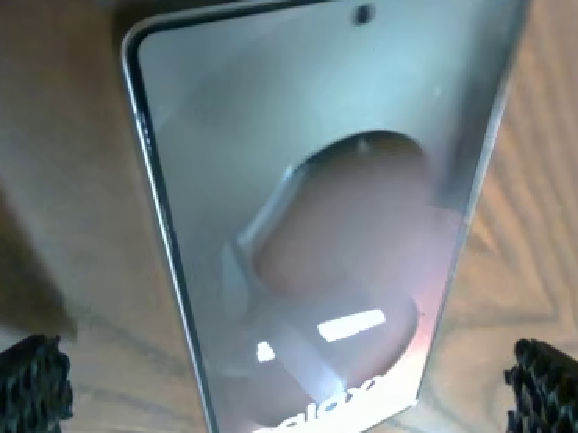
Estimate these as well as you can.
Straight-line range from the fingertips to the phone seen at (316, 94): 0.051 meters.
